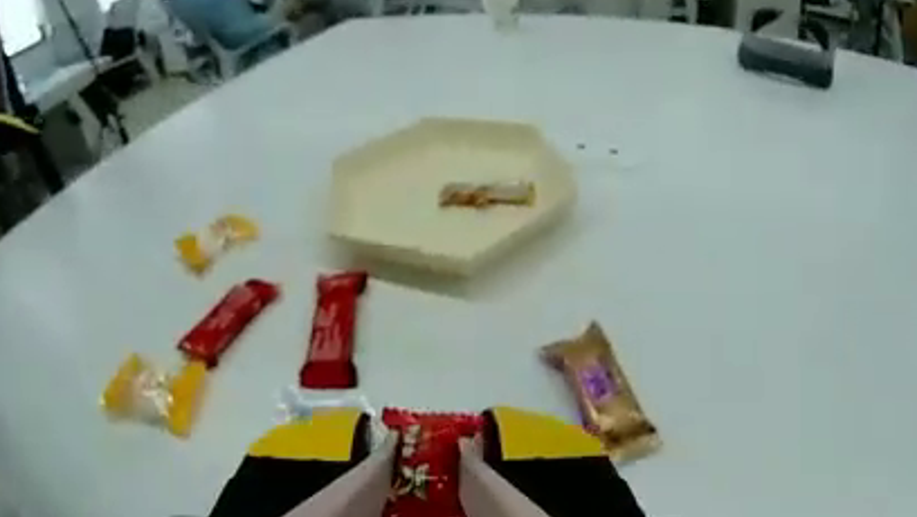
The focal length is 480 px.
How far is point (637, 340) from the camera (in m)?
0.259
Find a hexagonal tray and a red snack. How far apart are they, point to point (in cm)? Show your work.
Hexagonal tray: pixel (387, 183), depth ~ 44.3 cm
Red snack: pixel (327, 369), depth ~ 26.4 cm
Difference in the image plane ~ 11.5 cm
Depth difference = 44.3 - 26.4 = 17.9 cm
Total distance = sqrt(difference in the image plane**2 + depth difference**2) = sqrt(11.5**2 + 17.9**2) = 21.3 cm
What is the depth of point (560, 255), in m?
0.336
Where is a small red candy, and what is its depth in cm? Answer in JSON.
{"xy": [423, 504], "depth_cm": 9.8}
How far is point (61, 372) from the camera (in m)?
0.278
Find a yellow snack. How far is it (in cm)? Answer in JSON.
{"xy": [198, 250], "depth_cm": 37.1}
